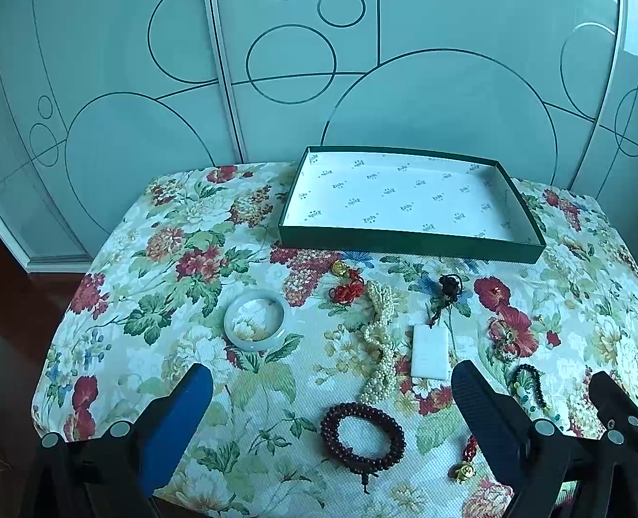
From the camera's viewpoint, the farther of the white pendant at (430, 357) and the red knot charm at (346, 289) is the red knot charm.
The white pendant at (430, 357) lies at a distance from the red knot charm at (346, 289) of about 10.6 cm.
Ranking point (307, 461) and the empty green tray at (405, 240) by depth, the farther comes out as the empty green tray at (405, 240).
